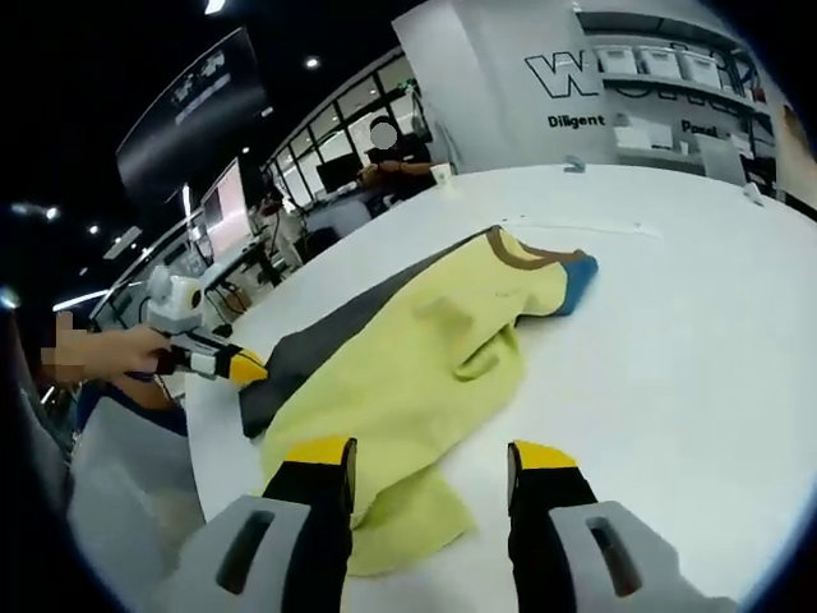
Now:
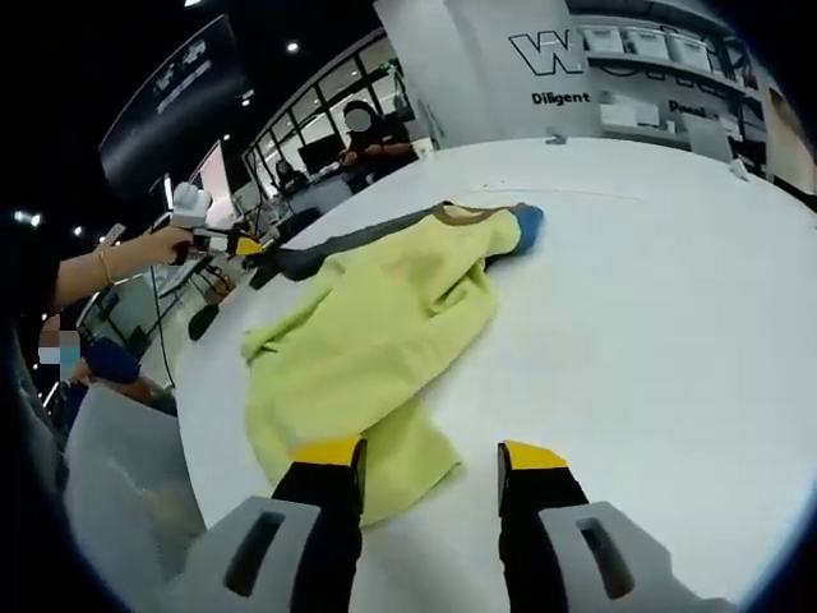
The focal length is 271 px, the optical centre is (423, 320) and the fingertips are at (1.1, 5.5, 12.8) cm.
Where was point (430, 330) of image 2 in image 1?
[455, 391]
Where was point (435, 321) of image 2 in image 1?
[460, 383]
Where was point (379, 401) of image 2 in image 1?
[397, 463]
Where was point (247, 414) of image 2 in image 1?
[262, 453]
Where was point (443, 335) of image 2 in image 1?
[467, 398]
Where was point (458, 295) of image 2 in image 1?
[486, 362]
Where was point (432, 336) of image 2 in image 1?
[455, 398]
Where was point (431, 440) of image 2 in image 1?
[446, 501]
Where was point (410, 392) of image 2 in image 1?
[429, 458]
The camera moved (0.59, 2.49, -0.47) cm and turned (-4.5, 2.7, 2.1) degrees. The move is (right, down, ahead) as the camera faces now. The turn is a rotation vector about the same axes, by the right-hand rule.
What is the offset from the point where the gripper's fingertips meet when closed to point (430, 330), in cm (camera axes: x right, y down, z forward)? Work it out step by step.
In image 1: (455, 391)
Lens distortion: small
With the camera's turn undone = (455, 391) rotated by (4.5, -2.7, -2.1) degrees = (444, 367)
Disparity in y = 367 - 330 = 37 px
Pixels from centre = 367 - 320 = 47 px
Depth = (focal length * move down - pixels from centre * move ahead) / disparity = (271 * 2.49 - 47 * (-0.47)) / 37 = (674.79 - (-22.09)) / 37 = 696.88 / 37 = 18.8 cm
Right of the camera = (x - centre x) * depth / focal length = (430 - 423) * 18.8 / 271 = 0.5 cm
Down from the camera = (y - centre y) * depth / focal length = (330 - 320) * 18.8 / 271 = 0.7 cm
Offset = (right, down, depth) - fingertips = (0.5, 0.7, 18.8) - (1.1, 5.5, 12.8) = (-0.6, -4.8, 6.0) cm
Would the fingertips close on that exact spot? no
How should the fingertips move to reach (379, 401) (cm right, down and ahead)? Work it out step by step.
In image 1: (397, 463)
Lens distortion: too large to triangulate
Depth by eye: about 15.7 cm
Right of the camera: about -2.6 cm
Down from the camera: about 4.9 cm
Offset = (right, down, depth) - fingertips = (-2.6, 4.9, 15.7) - (1.1, 5.5, 12.8) = (-3.7, -0.6, 2.9) cm
Would the fingertips close on that exact spot? no
